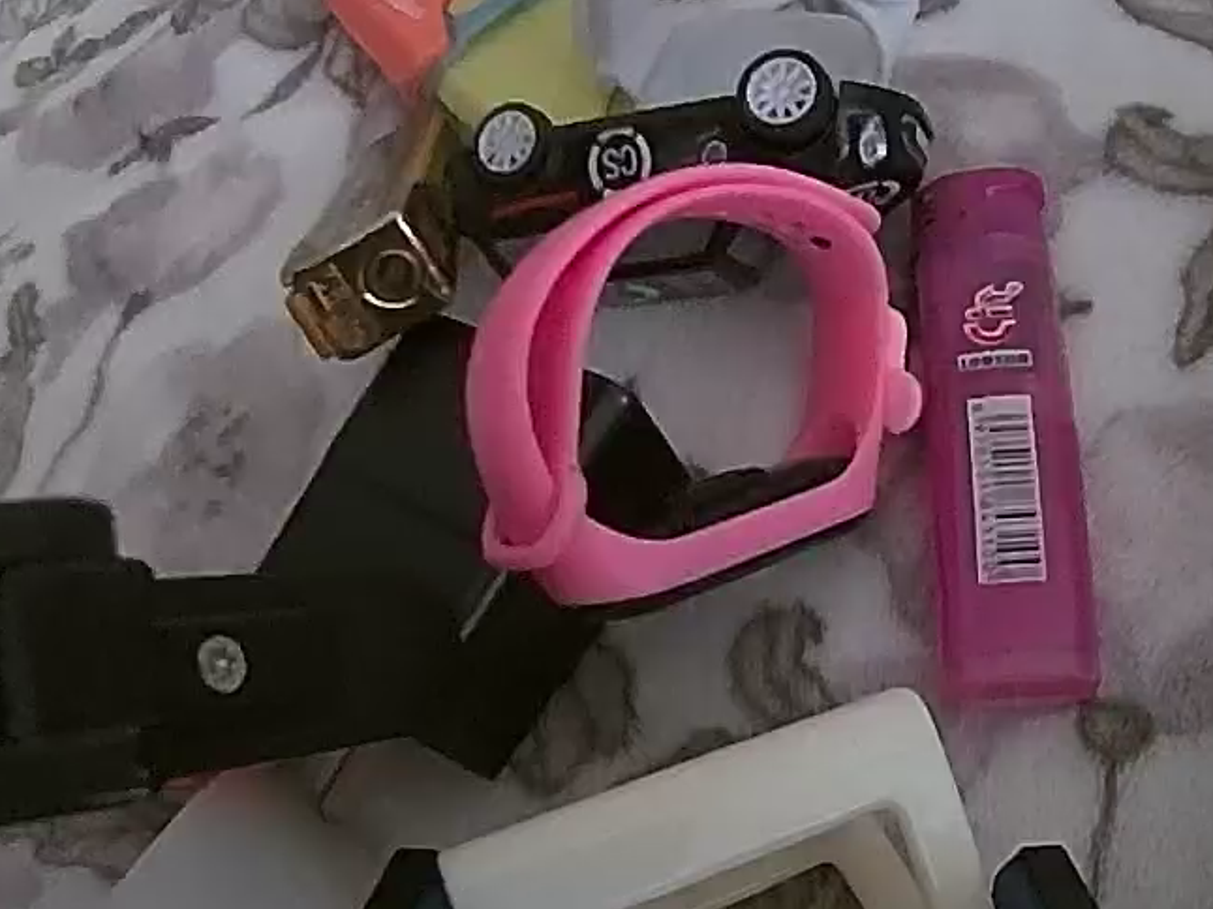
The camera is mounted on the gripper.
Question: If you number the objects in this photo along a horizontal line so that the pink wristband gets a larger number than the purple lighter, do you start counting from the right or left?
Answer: right

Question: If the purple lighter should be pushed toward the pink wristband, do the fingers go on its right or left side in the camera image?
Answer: right

